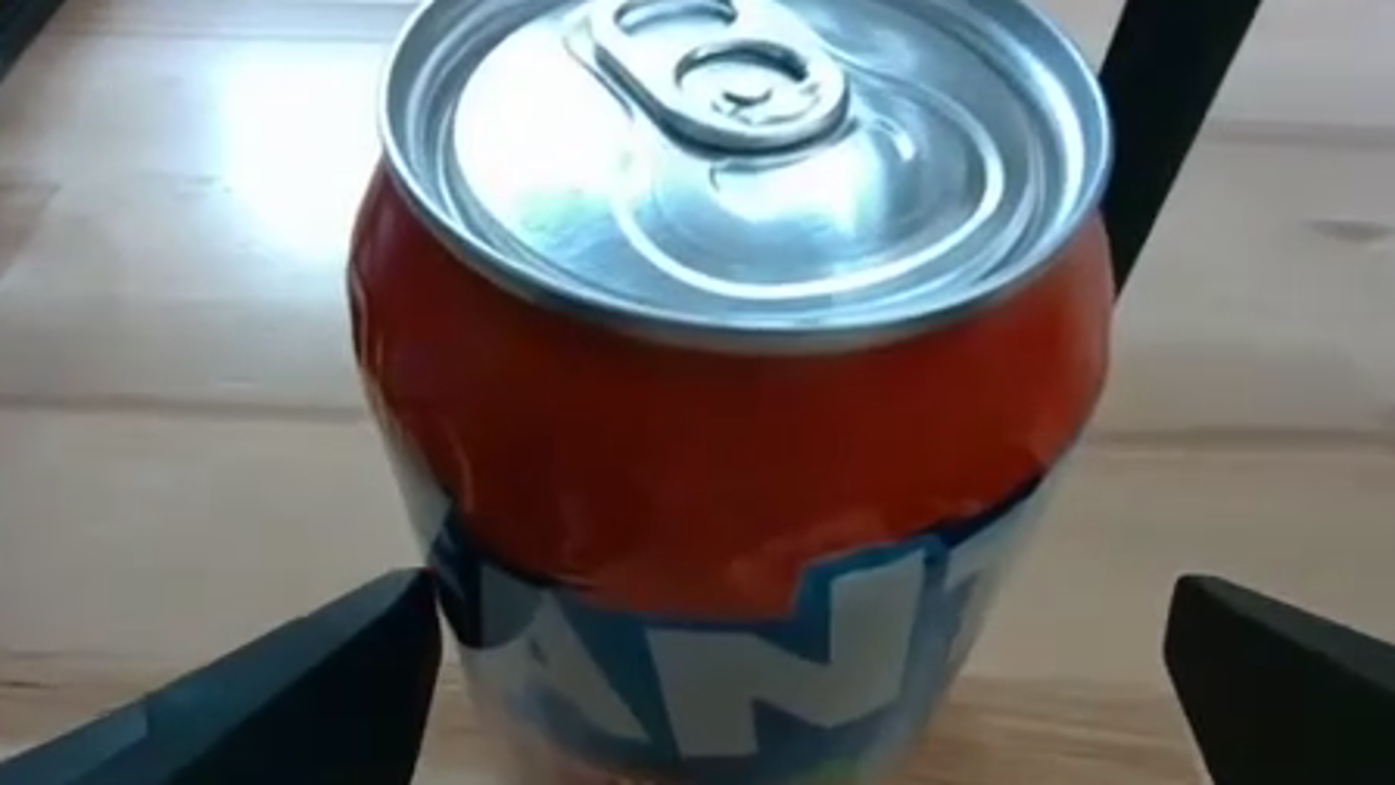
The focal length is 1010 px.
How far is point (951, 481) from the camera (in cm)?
7.9
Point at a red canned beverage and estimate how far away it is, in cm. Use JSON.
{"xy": [730, 278], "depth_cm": 7.4}
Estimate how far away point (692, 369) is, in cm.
7.4
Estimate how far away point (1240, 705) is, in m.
0.094
